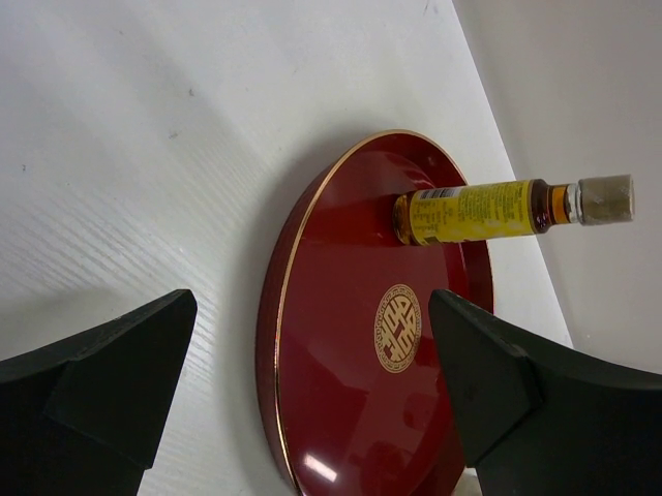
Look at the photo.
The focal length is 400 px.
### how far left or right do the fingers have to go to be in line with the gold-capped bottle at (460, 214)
Roughly 4.0 inches to the right.

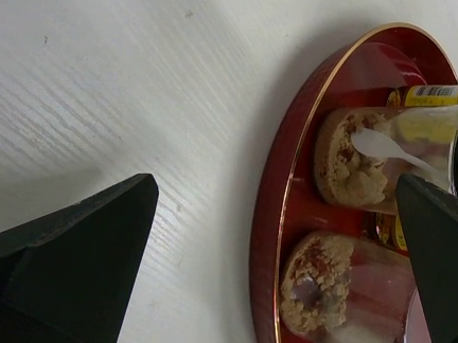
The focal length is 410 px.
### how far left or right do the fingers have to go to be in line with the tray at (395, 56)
Roughly 3.5 inches to the right.

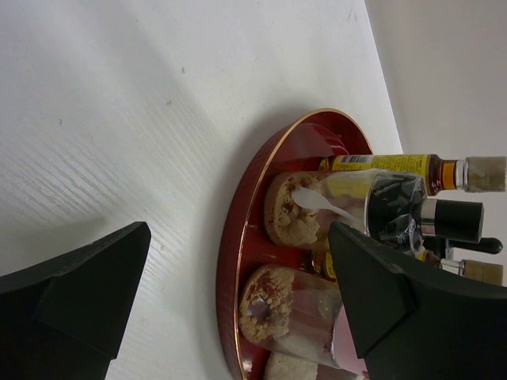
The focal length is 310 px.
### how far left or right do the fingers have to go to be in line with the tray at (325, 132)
Roughly 3.4 inches to the right.

